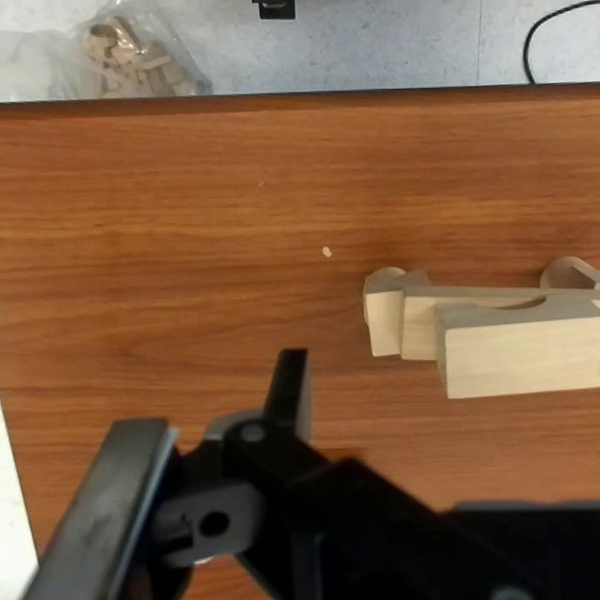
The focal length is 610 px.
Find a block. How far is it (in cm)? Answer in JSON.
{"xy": [512, 351], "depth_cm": 26.0}
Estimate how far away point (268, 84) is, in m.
1.044
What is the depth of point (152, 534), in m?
0.093
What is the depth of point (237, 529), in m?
0.115
